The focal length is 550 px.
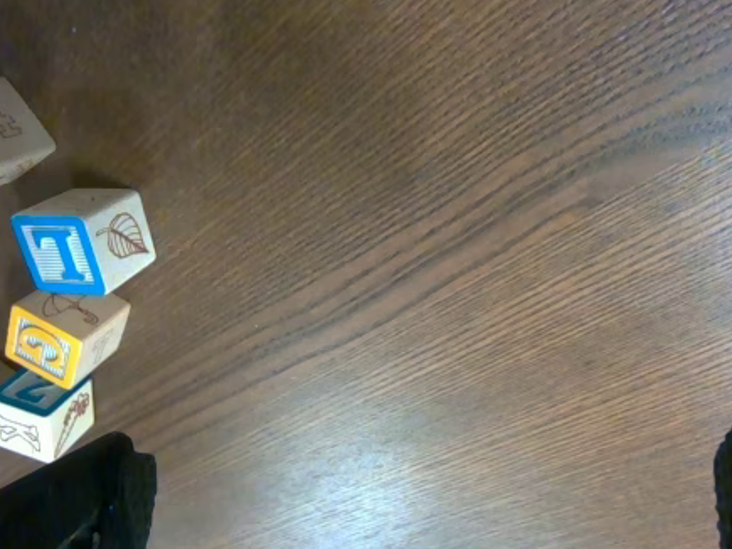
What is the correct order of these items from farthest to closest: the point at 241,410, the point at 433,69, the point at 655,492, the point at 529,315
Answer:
1. the point at 241,410
2. the point at 655,492
3. the point at 529,315
4. the point at 433,69

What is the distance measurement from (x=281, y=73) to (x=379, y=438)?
15.5 centimetres

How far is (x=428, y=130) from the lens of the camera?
175 mm

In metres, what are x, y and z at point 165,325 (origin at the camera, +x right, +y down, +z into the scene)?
(-0.086, 0.022, 0.244)

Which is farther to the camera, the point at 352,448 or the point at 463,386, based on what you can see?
the point at 352,448

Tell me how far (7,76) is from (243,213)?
99mm

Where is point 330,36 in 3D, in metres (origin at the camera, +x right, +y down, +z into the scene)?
(-0.011, -0.075, 0.171)

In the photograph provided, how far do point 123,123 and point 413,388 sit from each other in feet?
0.489

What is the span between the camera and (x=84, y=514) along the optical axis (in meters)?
0.079

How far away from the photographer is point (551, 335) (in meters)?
0.196

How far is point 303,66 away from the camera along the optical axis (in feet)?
0.581

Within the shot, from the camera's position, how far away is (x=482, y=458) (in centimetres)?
23.2

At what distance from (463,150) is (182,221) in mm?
113

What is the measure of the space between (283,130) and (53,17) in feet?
0.290

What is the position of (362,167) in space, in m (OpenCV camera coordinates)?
(-0.001, -0.037, 0.187)

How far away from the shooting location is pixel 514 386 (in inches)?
8.30

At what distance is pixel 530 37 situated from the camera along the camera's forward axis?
155 mm

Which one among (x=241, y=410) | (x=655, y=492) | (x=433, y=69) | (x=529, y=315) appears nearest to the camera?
(x=433, y=69)

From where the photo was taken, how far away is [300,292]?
0.713 feet

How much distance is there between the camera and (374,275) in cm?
20.5

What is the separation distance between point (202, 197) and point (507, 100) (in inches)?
4.59

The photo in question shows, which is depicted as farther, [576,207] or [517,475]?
[517,475]

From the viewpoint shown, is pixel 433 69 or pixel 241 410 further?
pixel 241 410
